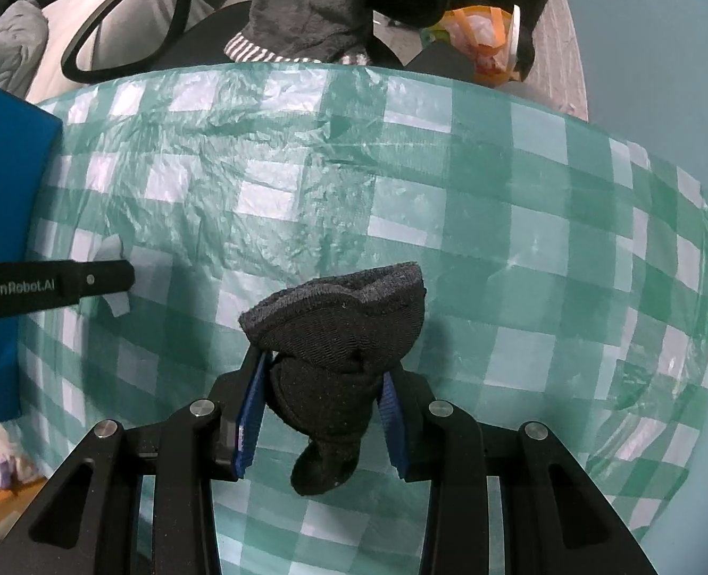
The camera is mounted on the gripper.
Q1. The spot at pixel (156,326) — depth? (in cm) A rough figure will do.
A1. 17 centimetres

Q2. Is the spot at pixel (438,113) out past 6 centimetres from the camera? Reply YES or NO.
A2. YES

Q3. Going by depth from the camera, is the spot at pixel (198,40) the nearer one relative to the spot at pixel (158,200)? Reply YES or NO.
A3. NO

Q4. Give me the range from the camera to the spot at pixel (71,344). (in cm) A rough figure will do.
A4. 18 centimetres

